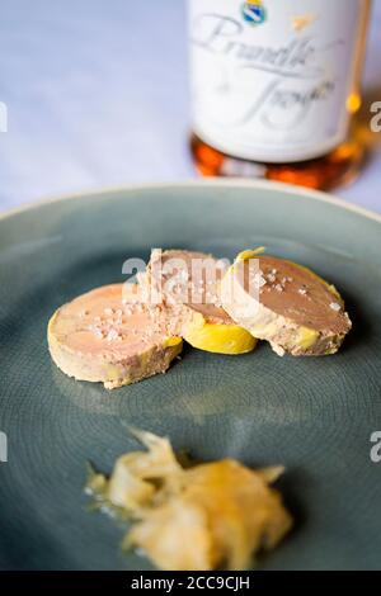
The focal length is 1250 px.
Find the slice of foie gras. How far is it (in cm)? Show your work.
Pixel: (109, 337)
Opposite edges: (48, 326), (179, 351)
Apparent size = sqrt((179 - 48)^2 + (351 - 326)^2) = 133 px
Physical size: about 5.7 cm
Distance from the camera = focal length * physical size / apparent size = 1250 * 5.7 / 133 = 53.6 cm
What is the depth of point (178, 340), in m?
0.537
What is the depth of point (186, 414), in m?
0.522
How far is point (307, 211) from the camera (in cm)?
61.2
